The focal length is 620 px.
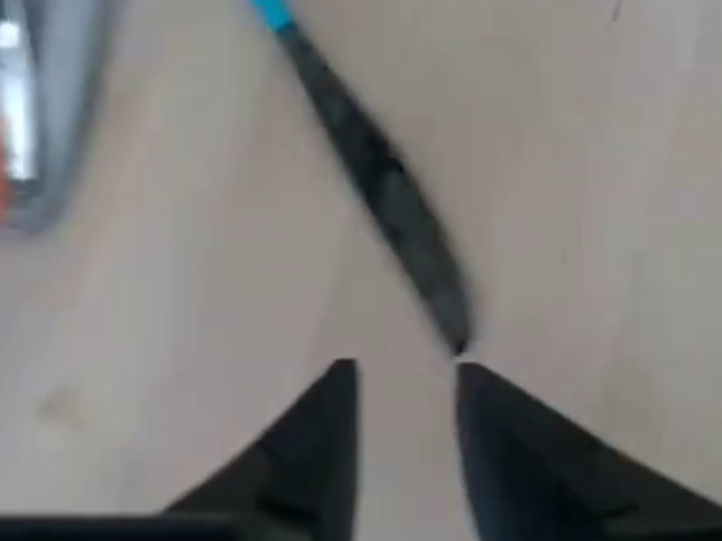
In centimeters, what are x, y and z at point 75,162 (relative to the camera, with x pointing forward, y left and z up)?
(24.4, 11.3, 4.2)

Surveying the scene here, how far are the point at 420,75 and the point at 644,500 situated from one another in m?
0.181

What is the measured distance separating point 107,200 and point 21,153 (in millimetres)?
44

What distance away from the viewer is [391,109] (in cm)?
21.8

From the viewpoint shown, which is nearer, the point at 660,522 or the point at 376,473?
the point at 660,522

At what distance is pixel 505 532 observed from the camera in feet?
0.264

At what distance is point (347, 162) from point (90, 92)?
11.2 centimetres

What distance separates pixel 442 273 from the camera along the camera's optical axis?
0.206 metres

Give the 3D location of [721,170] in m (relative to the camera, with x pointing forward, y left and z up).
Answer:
(0.192, -0.111, 0.031)

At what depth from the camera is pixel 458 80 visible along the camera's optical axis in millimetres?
214

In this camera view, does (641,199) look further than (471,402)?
Yes

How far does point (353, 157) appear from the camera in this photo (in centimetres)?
21.7

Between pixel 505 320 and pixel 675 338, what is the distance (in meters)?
0.050

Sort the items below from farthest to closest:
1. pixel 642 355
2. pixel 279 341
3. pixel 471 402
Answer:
pixel 279 341
pixel 642 355
pixel 471 402

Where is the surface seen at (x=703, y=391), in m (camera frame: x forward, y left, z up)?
(0.184, -0.102, -0.036)

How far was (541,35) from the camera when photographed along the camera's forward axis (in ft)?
0.690

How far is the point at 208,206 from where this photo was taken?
8.99 inches

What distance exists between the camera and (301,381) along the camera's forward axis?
0.211m

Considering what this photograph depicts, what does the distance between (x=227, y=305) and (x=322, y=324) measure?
36 mm

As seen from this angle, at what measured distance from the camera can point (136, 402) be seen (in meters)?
0.223

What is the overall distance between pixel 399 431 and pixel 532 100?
0.388 ft

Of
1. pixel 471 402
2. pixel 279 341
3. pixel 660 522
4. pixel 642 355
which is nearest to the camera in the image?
pixel 660 522

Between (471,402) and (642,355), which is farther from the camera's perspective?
(642,355)
